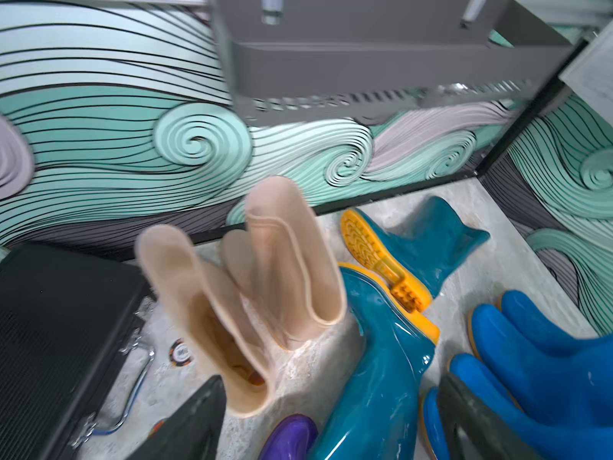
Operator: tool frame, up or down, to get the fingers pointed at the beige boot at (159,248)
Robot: Go down.
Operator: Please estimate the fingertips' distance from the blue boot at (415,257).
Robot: I'd put it at 0.443 m.
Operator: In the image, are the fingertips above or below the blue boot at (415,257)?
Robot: In the image, the fingertips are below the blue boot at (415,257).
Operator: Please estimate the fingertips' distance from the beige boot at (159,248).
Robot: I'd put it at 0.203 m.
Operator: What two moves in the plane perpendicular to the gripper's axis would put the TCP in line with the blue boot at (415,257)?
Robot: Shift 0.163 m to the right and 0.179 m down.
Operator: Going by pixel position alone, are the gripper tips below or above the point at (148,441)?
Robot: The gripper tips appear above the point at (148,441) in the image.
